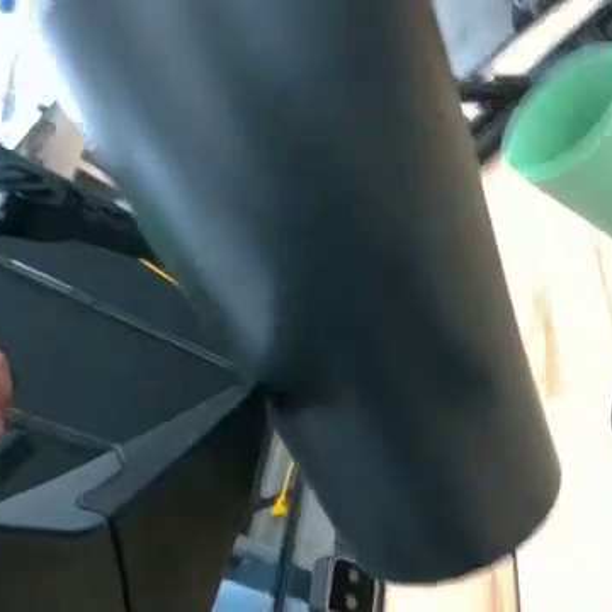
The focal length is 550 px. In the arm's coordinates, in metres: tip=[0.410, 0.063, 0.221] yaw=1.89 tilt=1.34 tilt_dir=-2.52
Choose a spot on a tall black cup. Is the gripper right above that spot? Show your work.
Tall black cup: pixel (274, 121)
Where the gripper would land: (437, 402)
Error right in the picture ≈ 0.023 m (measured in the arm's xy plane; from this camera angle, the point appears left of the landing spot)
Error up in the picture ≈ 0.015 m
Picture right, in the arm's axes = (cos(yaw), sin(yaw)) = (cos(1.89), sin(1.89)) = (-0.314, 0.949)
Picture up, in the arm's axes = (-sin(yaw), cos(yaw)) = (-0.949, -0.314)
Move = error right × picture right + error up × picture up = 0.023 × (-0.314, 0.949) + 0.015 × (-0.949, -0.314) = (-0.021, 0.017) m
Goal = tip + move = (0.410, 0.063) + (-0.021, 0.017) = (0.389, 0.080) m
Distance to move = √((-0.021)² + 0.017²) = 0.027 m
Lined up (within 0.02 m)? 0.027 ≥ 0.02, so no
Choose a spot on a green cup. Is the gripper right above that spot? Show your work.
Green cup: pixel (592, 143)
Where the gripper would land: (437, 402)
Error right in the picture ≈ 0.029 m
Error up in the picture ≈ 0.198 m
Picture right, in the arm's axes = (cos(yaw), sin(yaw)) = (cos(1.89), sin(1.89)) = (-0.314, 0.949)
Picture up, in the arm's axes = (-sin(yaw), cos(yaw)) = (-0.949, -0.314)
Move = error right × picture right + error up × picture up = 0.029 × (-0.314, 0.949) + 0.198 × (-0.949, -0.314) = (-0.197, -0.035) m
Goal = tip + move = (0.410, 0.063) + (-0.197, -0.035) = (0.213, 0.028) m
Distance to move = √((-0.197)² + (-0.035)²) = 0.200 m
Lined up (within 0.02 m)? 0.200 ≥ 0.02, so no
